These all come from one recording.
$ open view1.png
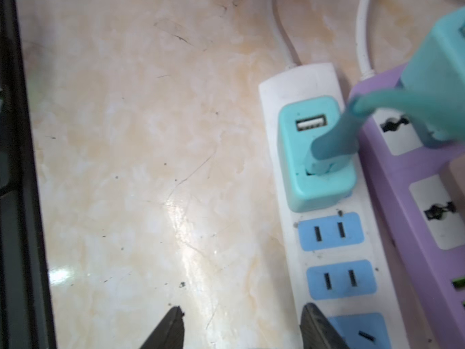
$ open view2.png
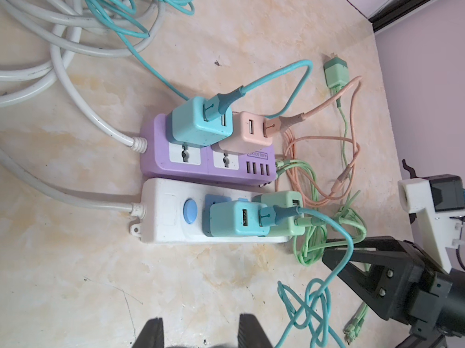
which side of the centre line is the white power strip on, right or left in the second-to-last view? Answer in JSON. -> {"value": "right"}
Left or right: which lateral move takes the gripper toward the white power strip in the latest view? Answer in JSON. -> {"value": "left"}
